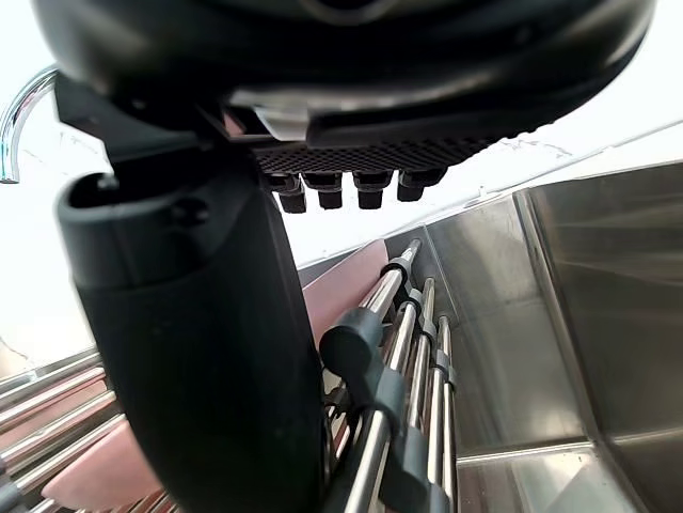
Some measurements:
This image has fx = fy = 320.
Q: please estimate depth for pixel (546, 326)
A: 0.21 m
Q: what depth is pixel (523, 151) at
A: 0.34 m
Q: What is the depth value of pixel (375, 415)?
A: 0.07 m
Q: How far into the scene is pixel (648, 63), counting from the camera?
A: 0.30 m
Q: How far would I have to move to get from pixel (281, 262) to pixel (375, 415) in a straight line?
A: 0.04 m
